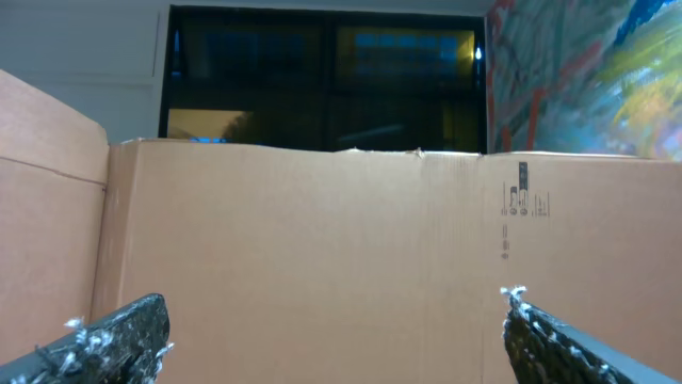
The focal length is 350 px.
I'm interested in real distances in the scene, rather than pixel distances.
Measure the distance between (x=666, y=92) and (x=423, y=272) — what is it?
109.5cm

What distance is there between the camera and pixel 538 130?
1.87 m

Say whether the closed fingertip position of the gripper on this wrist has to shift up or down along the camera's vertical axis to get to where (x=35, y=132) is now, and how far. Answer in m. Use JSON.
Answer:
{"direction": "up", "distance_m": 0.145}

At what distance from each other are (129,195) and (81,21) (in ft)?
8.51

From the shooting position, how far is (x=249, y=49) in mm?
2660

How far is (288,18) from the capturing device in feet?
8.82

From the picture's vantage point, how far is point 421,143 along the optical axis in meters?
2.60

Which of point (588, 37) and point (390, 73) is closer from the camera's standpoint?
point (588, 37)

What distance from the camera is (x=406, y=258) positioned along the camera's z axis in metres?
0.79

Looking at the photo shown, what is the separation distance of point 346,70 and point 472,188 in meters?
2.09

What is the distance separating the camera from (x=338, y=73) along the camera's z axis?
265.5cm

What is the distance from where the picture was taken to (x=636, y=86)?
1.26m

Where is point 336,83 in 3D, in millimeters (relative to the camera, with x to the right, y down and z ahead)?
(-45, -831, 2647)

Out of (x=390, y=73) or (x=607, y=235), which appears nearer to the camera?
(x=607, y=235)

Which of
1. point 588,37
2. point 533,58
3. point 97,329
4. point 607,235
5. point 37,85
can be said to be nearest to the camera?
point 97,329

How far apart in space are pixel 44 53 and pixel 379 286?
3.09 metres

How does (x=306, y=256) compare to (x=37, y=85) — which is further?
(x=37, y=85)

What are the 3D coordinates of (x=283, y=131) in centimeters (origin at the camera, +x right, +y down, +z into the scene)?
(-43.6, -45.6, 259.9)

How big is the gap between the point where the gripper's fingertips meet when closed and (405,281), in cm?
71.8

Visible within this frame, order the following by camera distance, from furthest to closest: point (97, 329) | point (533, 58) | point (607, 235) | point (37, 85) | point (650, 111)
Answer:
point (37, 85) > point (533, 58) > point (650, 111) > point (607, 235) > point (97, 329)

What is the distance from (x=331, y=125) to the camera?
102.79 inches

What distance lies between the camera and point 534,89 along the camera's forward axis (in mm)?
1934

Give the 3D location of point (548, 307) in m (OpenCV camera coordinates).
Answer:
(0.465, 0.259, 0.775)

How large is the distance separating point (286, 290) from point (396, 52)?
2372mm

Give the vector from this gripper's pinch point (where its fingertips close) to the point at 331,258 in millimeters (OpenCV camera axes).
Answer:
(-22, 115, 687)

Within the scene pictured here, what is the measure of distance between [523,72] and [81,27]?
10.137ft

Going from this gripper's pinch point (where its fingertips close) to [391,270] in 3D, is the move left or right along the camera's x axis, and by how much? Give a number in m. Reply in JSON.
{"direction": "right", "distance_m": 0.112}
